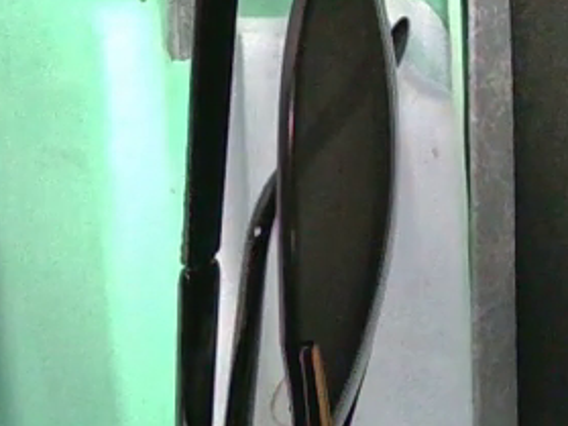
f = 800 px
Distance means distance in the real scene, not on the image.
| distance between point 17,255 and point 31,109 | 2.4cm |
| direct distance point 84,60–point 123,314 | 4.7cm |
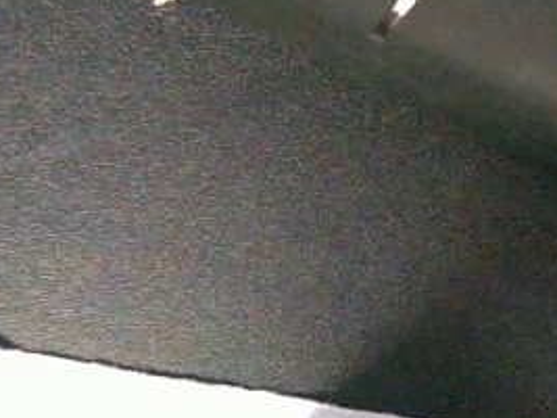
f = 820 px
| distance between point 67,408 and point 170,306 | 1.8cm |
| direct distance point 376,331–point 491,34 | 4.3cm |
